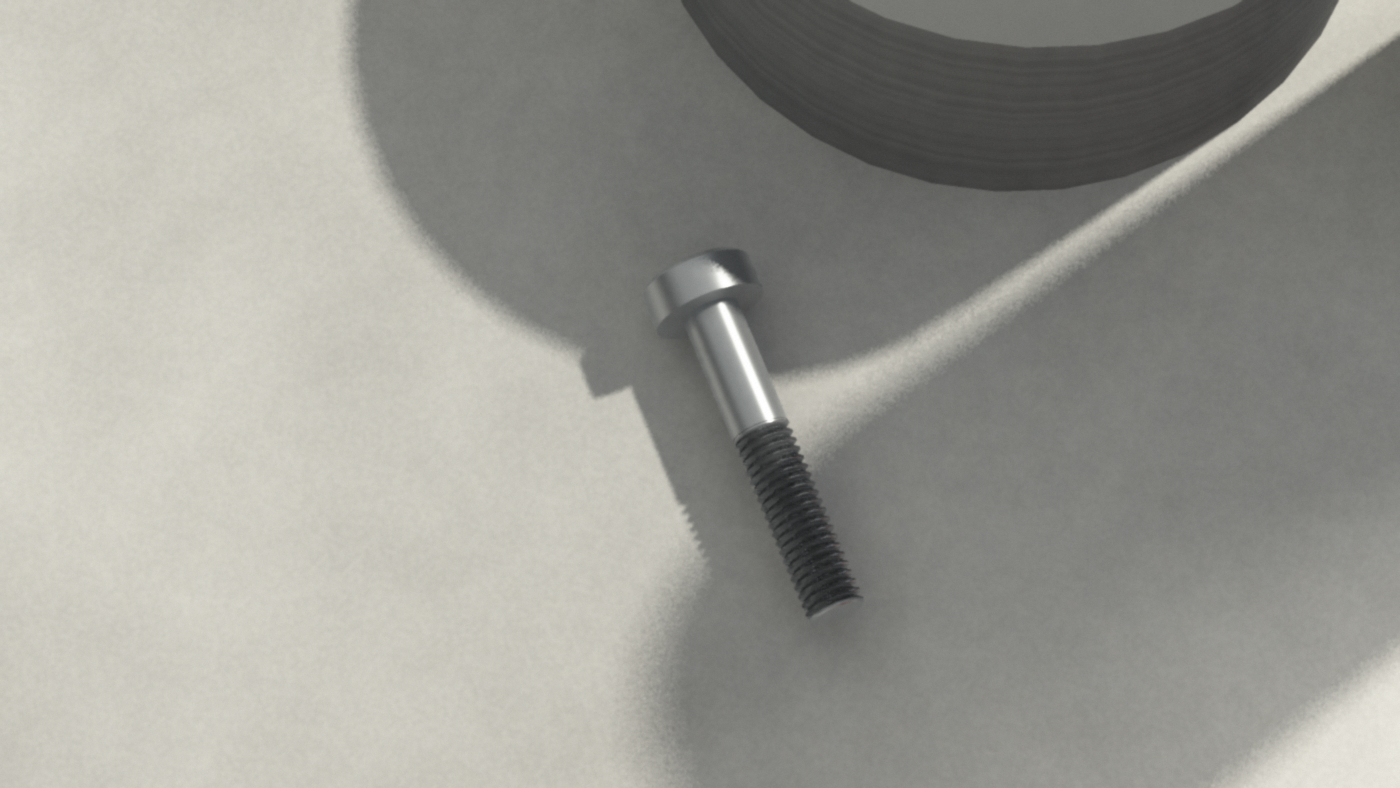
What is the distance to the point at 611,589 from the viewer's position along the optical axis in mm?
484

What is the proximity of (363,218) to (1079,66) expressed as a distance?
0.10 metres

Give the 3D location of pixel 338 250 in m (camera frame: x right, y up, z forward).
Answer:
(-0.049, 0.019, 0.499)

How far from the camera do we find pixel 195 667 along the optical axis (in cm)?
48.0

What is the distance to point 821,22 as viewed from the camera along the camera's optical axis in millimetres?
468

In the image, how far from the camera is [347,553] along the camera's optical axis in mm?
485

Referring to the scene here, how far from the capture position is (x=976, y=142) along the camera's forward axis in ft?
1.59

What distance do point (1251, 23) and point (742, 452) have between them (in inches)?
3.35

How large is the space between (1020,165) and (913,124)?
1.7cm

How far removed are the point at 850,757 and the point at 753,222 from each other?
0.245 ft

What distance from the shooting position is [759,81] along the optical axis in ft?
1.64

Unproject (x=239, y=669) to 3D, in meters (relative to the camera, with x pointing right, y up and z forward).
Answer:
(-0.060, -0.036, 0.480)

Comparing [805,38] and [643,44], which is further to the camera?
[643,44]

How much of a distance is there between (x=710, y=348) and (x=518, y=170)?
4.1 cm

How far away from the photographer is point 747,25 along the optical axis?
488 mm

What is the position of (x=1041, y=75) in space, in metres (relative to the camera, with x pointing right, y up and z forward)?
(0.043, 0.040, 0.464)

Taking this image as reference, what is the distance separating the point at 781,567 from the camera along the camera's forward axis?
48.5 centimetres

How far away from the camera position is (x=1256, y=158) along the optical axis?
0.50 meters
